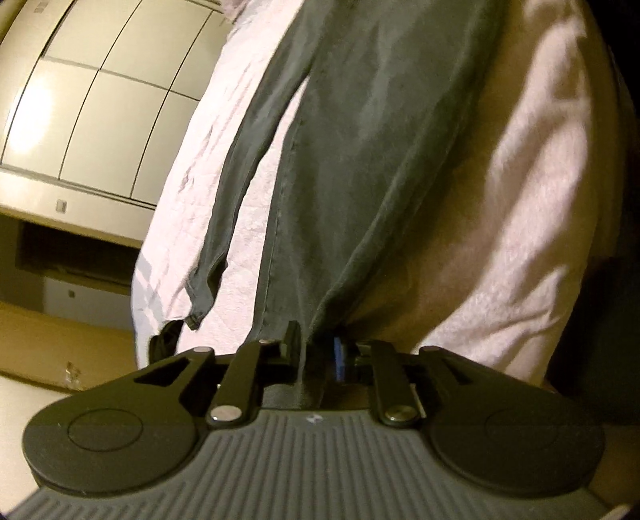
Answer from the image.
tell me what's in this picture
a black and grey gripper is reaching towards a dark grey-green garment lying on pinkish bedding, with pale panelled cabinets in the background.
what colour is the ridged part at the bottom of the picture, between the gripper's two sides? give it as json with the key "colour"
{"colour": "grey"}
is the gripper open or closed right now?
the gripper is partly open, with a gap between its two fingers.
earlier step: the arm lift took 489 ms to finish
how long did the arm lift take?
the arm lift took 489 ms.
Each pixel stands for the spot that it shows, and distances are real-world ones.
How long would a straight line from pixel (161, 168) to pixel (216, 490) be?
2307 mm
